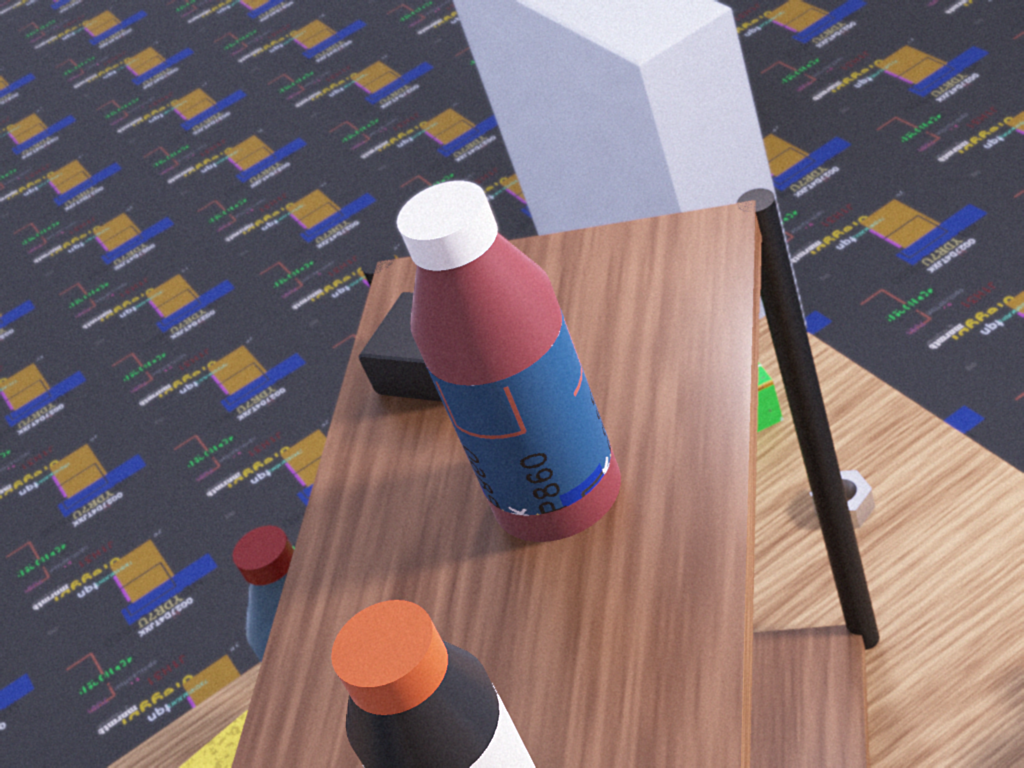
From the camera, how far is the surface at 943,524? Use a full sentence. The camera sees the surface at 943,524 at a depth of 37.2 inches.
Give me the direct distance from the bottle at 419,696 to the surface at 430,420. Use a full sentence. Taking depth into account, the bottle at 419,696 and the surface at 430,420 are 9.1 inches apart.
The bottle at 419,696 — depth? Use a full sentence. In this image, the depth of the bottle at 419,696 is roughly 17.4 inches.
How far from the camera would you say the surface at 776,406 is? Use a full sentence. The distance from the camera to the surface at 776,406 is 40.8 inches.
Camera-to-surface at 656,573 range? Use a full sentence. The distance between the lens and the surface at 656,573 is 22.2 inches.
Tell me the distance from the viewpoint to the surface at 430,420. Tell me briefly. The depth of the surface at 430,420 is 26.0 inches.
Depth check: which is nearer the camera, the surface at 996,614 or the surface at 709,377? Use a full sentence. For the surface at 996,614 versus the surface at 709,377, closer to the camera is the surface at 709,377.
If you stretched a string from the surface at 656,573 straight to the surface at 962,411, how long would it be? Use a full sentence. The segment joining the surface at 656,573 and the surface at 962,411 has a length of 65.7 inches.
